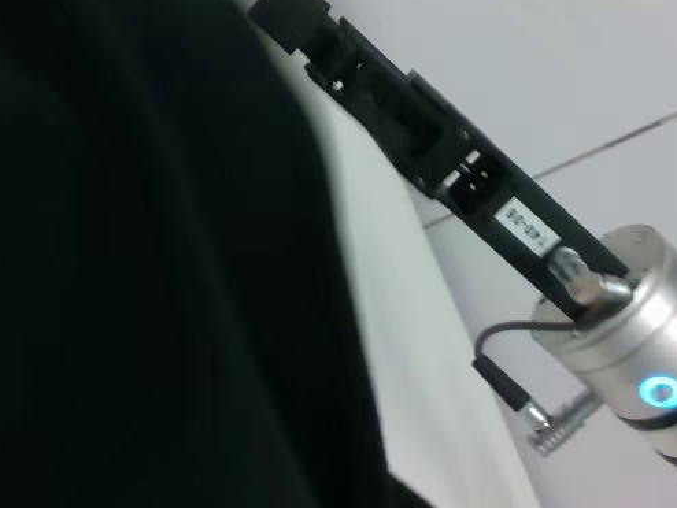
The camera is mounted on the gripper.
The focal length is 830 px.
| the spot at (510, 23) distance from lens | 25.6in |
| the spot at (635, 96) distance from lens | 24.5in |
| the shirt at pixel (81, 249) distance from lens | 10.4in |
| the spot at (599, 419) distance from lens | 25.9in |
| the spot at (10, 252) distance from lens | 9.3in |
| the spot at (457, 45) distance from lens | 26.2in |
